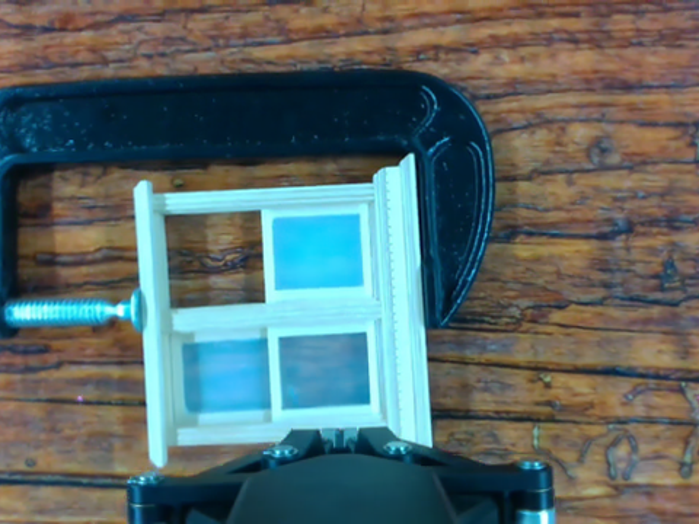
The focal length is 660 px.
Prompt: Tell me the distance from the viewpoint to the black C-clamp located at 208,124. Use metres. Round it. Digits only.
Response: 0.36

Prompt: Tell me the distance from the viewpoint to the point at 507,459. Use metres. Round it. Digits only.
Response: 0.37

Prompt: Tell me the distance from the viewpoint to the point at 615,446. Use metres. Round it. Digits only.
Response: 0.37

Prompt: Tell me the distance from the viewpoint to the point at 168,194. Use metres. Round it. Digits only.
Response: 0.35

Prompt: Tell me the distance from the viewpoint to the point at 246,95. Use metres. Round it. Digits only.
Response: 0.36

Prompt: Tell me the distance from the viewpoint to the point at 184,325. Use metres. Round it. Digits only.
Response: 0.35

